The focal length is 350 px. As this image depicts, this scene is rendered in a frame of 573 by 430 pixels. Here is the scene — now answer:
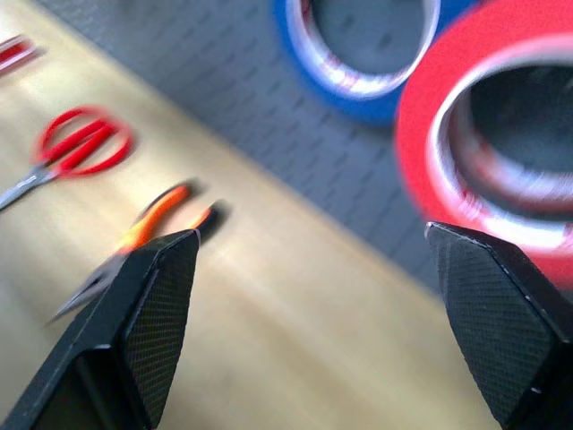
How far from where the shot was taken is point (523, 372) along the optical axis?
0.063m

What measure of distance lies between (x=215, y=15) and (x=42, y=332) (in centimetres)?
27.7

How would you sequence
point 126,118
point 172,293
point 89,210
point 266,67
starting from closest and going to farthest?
1. point 172,293
2. point 266,67
3. point 89,210
4. point 126,118

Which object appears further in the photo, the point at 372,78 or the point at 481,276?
the point at 372,78

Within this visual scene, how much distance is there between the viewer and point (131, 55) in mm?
395

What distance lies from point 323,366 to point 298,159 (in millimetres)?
174

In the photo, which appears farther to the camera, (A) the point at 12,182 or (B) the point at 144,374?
(A) the point at 12,182

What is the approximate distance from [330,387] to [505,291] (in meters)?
0.228

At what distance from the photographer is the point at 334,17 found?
192mm

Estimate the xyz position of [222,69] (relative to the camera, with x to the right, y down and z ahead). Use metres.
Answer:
(-0.050, -0.124, 0.304)

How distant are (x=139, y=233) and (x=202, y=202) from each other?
0.216ft

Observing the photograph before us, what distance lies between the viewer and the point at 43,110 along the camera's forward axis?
0.392 m

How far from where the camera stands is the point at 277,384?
263 millimetres

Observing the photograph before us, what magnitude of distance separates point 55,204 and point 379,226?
29.8cm

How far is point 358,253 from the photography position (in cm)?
32.6

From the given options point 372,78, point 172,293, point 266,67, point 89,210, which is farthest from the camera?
point 89,210

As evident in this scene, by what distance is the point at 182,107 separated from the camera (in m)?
0.392

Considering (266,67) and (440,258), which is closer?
(440,258)

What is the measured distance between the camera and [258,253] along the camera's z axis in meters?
0.318

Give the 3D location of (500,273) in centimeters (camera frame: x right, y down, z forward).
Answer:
(4.4, 1.2, 7.0)

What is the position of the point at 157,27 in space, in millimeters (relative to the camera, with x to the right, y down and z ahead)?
(-114, -173, 326)

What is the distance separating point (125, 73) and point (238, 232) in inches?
10.48

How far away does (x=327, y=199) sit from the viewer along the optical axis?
326 millimetres
